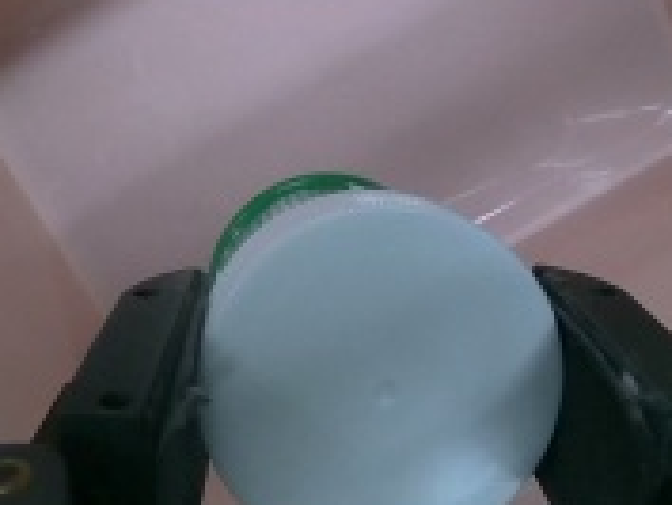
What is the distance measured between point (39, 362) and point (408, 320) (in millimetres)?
128

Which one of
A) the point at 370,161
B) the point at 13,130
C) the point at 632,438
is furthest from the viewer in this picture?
the point at 370,161

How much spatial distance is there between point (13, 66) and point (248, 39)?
0.229ft

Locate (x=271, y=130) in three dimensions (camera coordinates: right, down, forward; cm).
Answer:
(-2.0, -3.7, 25.6)

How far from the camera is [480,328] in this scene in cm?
9.1

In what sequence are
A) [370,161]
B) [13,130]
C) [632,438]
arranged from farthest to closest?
[370,161] → [13,130] → [632,438]

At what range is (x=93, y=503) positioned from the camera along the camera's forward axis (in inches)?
2.86

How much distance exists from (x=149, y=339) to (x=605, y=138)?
22.3cm

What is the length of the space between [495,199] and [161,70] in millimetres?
114

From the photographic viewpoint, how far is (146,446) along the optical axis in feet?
0.235

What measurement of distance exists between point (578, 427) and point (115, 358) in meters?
0.049

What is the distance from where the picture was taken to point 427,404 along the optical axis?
0.091 metres

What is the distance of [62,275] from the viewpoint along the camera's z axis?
0.806 feet

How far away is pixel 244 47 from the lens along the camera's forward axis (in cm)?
24.9

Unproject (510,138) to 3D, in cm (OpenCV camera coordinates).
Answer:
(5.6, -3.6, 27.0)

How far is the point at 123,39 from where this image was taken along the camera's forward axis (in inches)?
9.54

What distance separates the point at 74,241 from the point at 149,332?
0.577 ft

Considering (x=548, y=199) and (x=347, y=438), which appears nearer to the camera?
(x=347, y=438)

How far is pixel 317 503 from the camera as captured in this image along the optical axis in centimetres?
9.2

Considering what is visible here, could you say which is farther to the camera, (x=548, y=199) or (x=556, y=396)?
(x=548, y=199)

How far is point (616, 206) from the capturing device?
0.897 feet

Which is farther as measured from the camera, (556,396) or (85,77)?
(85,77)

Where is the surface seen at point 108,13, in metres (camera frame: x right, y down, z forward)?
(-0.067, -0.070, 0.240)
